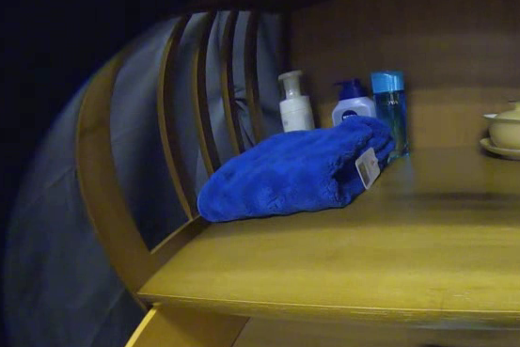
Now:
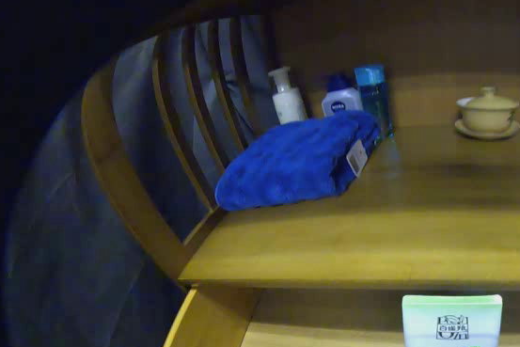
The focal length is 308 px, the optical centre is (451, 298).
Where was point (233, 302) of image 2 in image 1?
[205, 334]
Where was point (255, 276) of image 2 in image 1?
[219, 297]
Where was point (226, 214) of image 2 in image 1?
[207, 226]
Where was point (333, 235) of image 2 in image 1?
[327, 250]
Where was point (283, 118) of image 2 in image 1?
[288, 127]
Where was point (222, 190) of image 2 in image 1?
[205, 195]
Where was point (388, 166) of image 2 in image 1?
[402, 183]
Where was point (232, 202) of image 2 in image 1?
[214, 209]
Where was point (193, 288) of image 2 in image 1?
[154, 307]
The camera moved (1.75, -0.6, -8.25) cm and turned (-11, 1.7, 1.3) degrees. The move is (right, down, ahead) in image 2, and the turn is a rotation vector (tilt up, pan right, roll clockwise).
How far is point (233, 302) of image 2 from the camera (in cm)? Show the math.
In image 1: (205, 334)
Lens distortion: too large to triangulate
Depth by eye ≈ 31.8 cm
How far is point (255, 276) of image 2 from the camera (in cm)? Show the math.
In image 1: (219, 297)
Lens distortion: too large to triangulate
Depth by eye ≈ 24.1 cm
